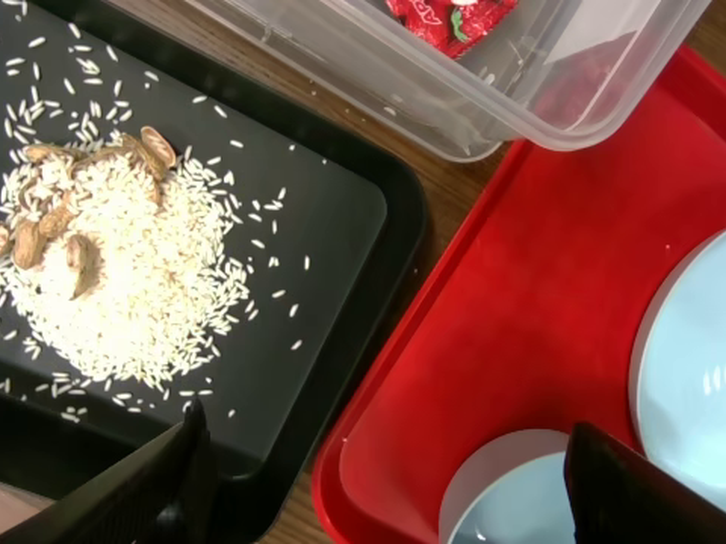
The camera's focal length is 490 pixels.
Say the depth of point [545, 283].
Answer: approximately 251 millimeters
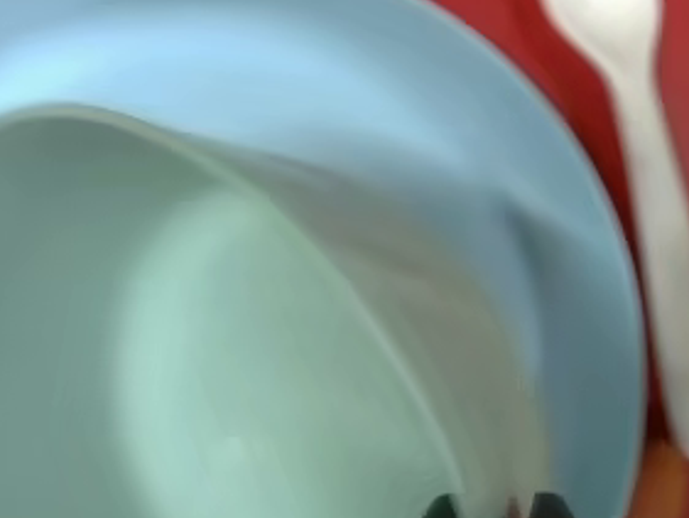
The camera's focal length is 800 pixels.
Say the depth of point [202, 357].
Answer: approximately 141 millimeters
